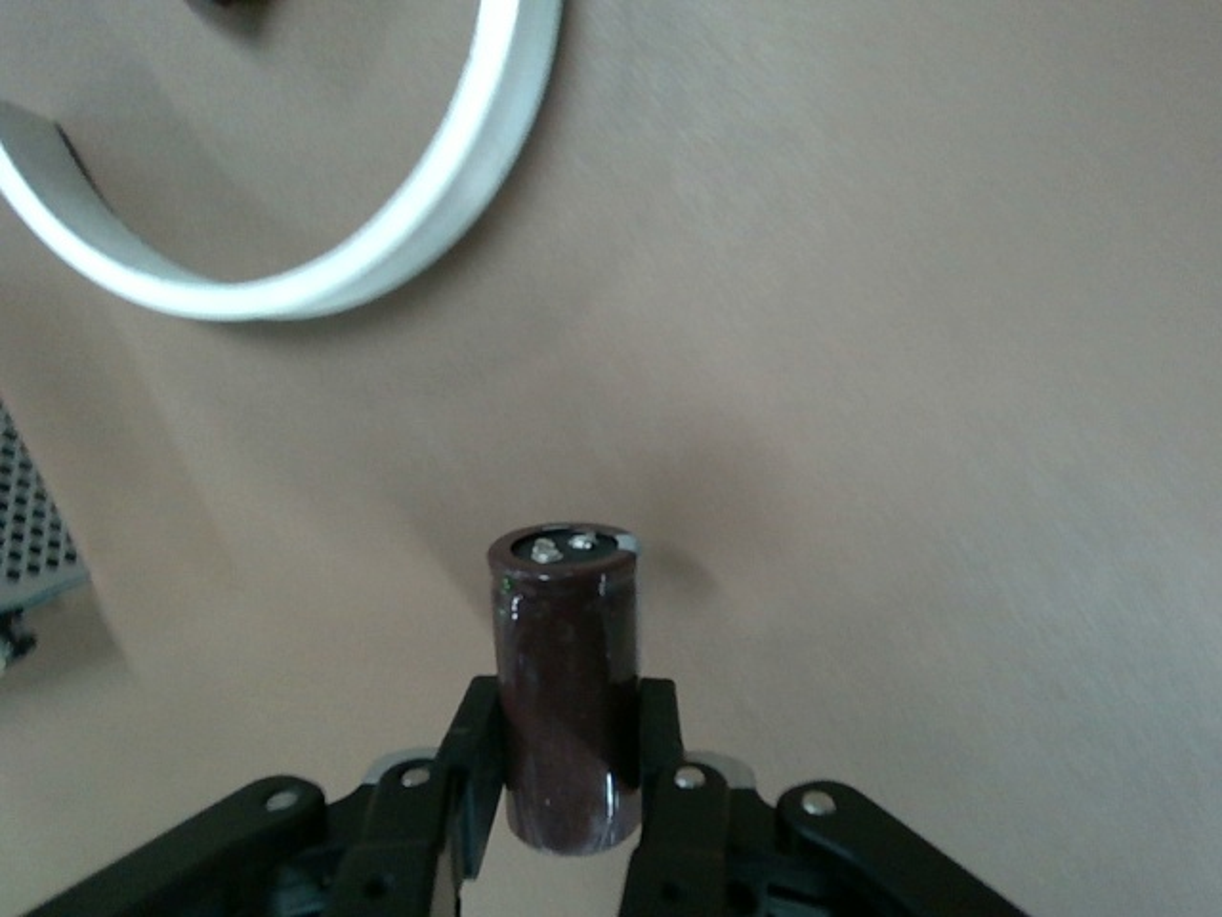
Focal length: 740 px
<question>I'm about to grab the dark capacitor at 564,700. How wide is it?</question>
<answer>The dark capacitor at 564,700: about 27 millimetres.</answer>
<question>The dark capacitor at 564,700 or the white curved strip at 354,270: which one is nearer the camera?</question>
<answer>The dark capacitor is closest.</answer>
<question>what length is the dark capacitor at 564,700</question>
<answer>I'd guess 65 millimetres.</answer>
